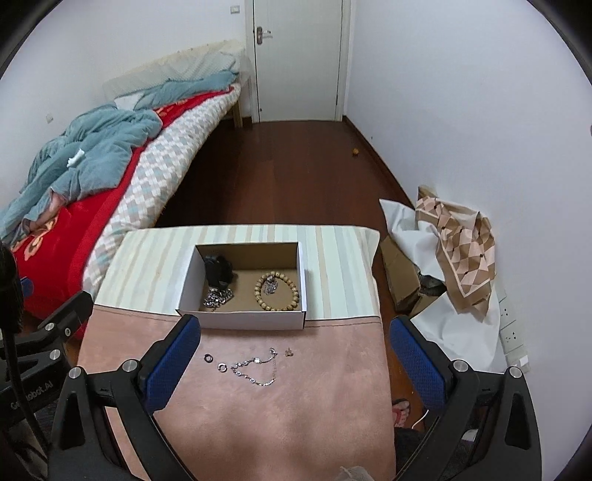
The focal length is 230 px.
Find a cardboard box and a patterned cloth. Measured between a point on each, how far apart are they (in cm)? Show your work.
Cardboard box: at (251, 261), depth ≈ 38.4 cm
Patterned cloth: at (163, 166), depth ≈ 64.3 cm
Offset across the image ≈ 48.0 cm
Depth offset = 64.3 − 38.4 = 25.9 cm
Distance = √(offset across the image² + depth offset²) = √(48.0² + 25.9²) = 54.5 cm
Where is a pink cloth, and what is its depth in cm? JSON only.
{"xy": [325, 416], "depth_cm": 25.1}
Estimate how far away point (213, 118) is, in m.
1.049
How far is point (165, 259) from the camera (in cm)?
41.7
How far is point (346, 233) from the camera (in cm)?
46.4
